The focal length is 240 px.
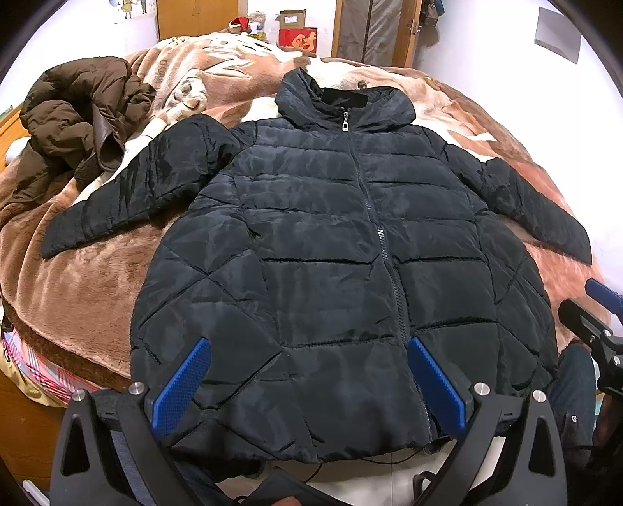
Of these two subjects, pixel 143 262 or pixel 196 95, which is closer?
pixel 143 262

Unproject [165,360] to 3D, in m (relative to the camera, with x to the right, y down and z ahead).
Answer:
(-0.109, 0.072, 0.150)

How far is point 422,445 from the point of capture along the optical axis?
13.8 centimetres

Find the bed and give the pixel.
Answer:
[97,281]

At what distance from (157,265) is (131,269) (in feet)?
0.23

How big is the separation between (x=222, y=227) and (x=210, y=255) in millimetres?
40

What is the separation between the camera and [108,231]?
0.924 feet

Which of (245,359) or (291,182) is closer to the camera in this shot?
(245,359)

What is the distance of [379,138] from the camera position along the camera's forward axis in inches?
15.33

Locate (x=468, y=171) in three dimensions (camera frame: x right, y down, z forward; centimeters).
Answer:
(30.1, -17.9, 34.9)

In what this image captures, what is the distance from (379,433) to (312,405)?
0.196 feet

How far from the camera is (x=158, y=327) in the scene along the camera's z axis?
0.545 feet

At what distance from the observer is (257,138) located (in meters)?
0.37

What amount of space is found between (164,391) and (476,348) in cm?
24.9

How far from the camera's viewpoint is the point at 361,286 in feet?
0.75

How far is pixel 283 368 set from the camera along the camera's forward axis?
0.18 metres

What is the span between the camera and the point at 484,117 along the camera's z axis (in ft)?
1.86

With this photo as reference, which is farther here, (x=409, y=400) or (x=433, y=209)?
(x=433, y=209)

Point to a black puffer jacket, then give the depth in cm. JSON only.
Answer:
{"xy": [322, 241], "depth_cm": 25.5}

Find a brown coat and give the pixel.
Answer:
[78, 117]
